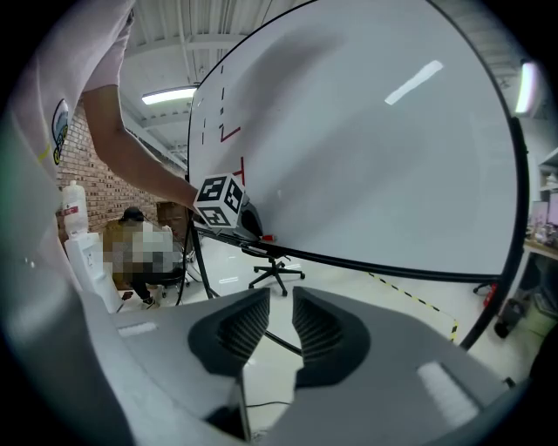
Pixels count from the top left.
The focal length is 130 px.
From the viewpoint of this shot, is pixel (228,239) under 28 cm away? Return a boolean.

false

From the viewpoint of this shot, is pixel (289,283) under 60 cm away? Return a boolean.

false

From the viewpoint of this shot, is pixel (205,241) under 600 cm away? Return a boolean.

true

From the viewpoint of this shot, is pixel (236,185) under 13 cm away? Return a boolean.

false

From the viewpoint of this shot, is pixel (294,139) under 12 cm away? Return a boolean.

false

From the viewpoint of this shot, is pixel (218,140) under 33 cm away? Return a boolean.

false

